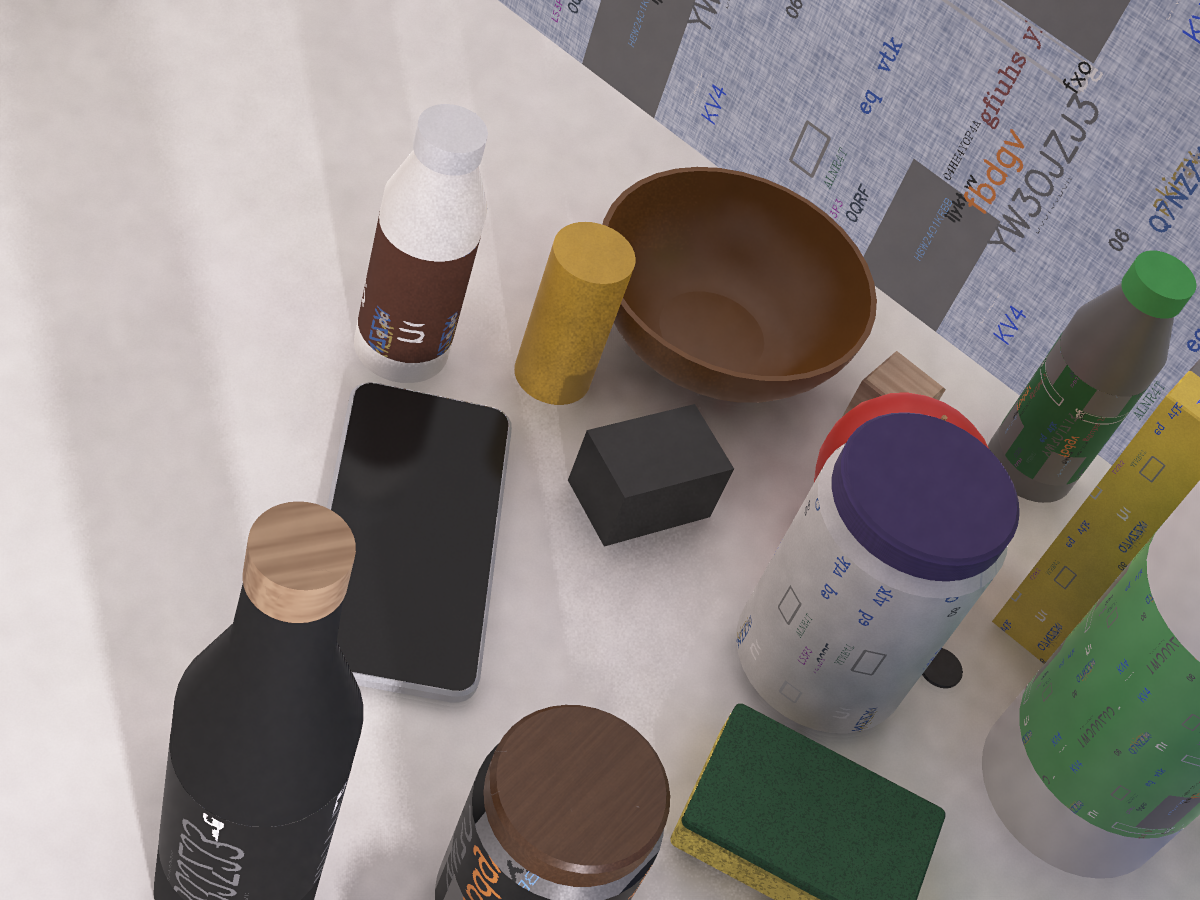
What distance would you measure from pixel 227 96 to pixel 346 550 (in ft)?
1.643

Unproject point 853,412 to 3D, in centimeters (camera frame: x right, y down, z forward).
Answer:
(11.8, -1.7, 81.7)

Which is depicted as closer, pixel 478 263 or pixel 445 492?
pixel 445 492

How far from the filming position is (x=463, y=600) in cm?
76.1

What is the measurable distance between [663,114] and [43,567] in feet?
2.501

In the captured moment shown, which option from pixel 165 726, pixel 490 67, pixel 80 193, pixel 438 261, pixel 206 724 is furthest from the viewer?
pixel 490 67

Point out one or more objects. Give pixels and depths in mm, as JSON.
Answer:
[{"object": "jar", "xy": [876, 571], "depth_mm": 684}, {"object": "bottle", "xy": [424, 248], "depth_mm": 768}]

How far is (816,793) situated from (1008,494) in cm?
14.6

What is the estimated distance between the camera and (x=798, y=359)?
897mm

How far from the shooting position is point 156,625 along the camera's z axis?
727 mm

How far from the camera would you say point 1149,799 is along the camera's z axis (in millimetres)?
707

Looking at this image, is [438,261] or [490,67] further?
[490,67]

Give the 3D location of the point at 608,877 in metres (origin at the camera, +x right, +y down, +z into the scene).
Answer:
(0.003, 0.146, 0.600)

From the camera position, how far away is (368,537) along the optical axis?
0.769m

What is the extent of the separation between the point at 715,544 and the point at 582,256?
149 mm

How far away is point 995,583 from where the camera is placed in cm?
85.1

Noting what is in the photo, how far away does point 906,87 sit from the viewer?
3.968ft

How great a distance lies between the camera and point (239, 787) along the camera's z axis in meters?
0.542
